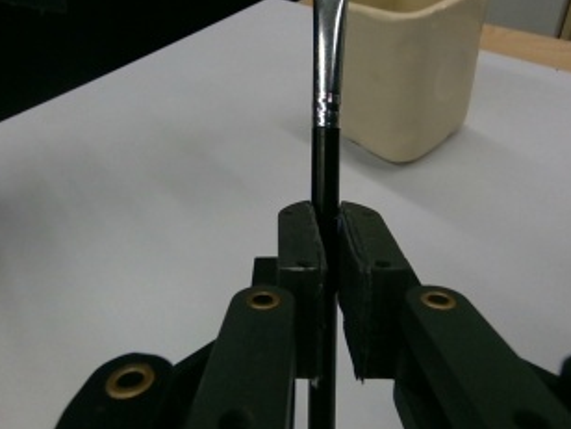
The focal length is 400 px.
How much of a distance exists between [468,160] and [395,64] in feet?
0.320

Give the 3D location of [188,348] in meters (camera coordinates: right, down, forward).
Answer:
(-0.053, 0.073, 0.219)

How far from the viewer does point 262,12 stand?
0.558 m

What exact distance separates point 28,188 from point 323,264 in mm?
360

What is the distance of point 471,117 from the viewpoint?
31.7 cm

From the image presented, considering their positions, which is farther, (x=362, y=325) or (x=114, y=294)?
(x=114, y=294)

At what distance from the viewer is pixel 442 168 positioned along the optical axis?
11.14 inches

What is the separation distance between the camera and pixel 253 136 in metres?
0.349

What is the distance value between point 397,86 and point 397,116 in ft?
0.070

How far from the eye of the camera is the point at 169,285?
9.91 inches

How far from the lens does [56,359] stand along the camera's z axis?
8.98 inches

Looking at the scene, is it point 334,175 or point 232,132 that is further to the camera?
point 232,132

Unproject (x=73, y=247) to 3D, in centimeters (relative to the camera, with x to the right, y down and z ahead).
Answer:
(-15.2, 2.4, 28.9)

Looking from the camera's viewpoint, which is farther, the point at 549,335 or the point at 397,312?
the point at 549,335

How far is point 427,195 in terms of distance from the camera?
0.267 metres

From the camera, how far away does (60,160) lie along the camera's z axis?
0.373 metres

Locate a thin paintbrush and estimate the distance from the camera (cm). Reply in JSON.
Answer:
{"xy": [325, 101], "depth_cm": 8.7}

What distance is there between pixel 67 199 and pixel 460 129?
320mm
